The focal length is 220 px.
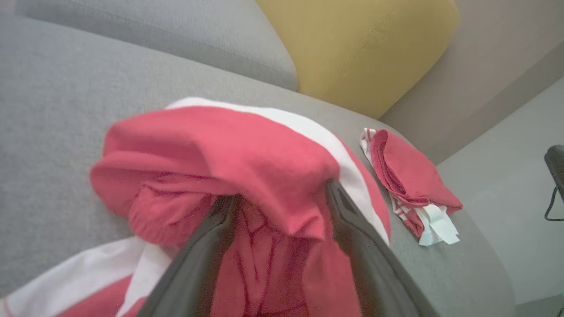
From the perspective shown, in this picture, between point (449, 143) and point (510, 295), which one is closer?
point (510, 295)

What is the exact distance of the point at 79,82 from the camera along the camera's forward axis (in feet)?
0.56

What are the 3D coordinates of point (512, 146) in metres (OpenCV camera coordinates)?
(0.758, -0.069, 0.671)

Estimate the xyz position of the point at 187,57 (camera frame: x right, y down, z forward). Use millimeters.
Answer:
(-185, -218, 417)

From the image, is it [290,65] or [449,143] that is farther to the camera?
[449,143]

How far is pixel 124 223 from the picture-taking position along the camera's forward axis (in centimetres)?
12.5

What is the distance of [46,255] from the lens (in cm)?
10.0

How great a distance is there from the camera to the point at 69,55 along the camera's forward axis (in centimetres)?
18.8

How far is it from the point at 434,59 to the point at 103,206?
2.538 ft

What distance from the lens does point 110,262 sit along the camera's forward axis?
11.2cm

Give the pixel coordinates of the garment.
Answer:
[220, 149]

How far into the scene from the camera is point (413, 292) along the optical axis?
0.06m

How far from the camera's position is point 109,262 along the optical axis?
0.11m

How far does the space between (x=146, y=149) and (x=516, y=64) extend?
792 mm

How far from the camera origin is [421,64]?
580 mm

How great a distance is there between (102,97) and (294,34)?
64.4 cm

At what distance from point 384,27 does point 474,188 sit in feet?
2.20

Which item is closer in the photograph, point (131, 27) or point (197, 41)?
point (131, 27)
